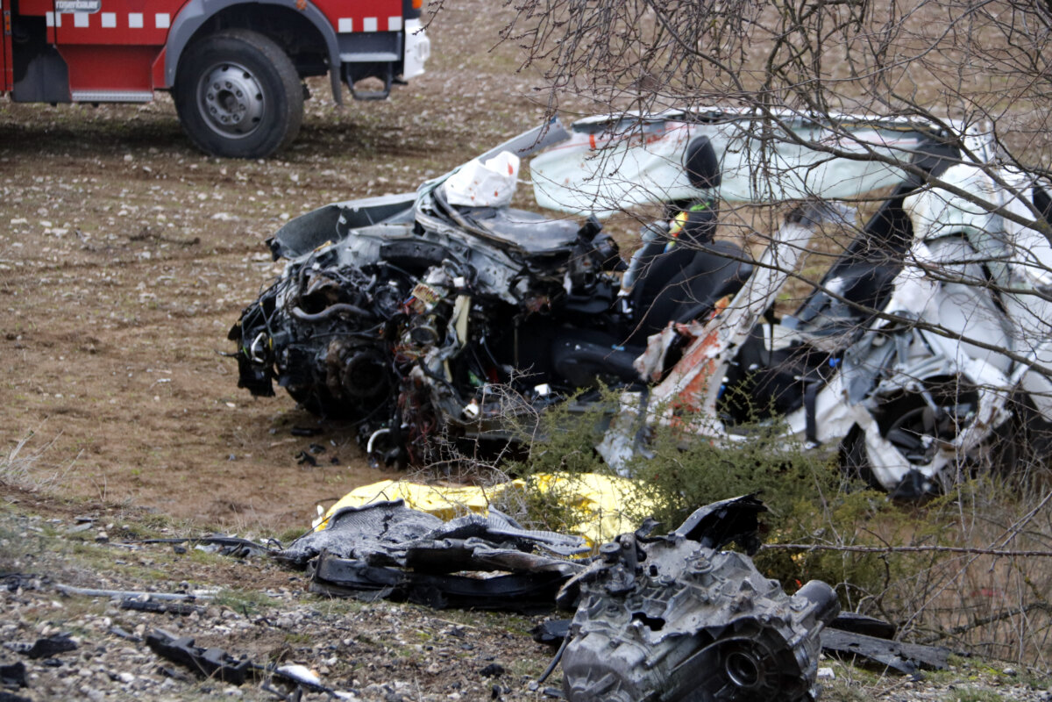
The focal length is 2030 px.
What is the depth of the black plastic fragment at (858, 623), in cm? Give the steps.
Opposite edges: (832, 620), (895, 633)
Actual size: about 26.2 cm
Apparent size = sqrt((895 - 832)^2 + (633 - 620)^2) = 64 px
Distance = focal length * actual size / apparent size = 2030 * 26.2 / 64 = 831.0 cm
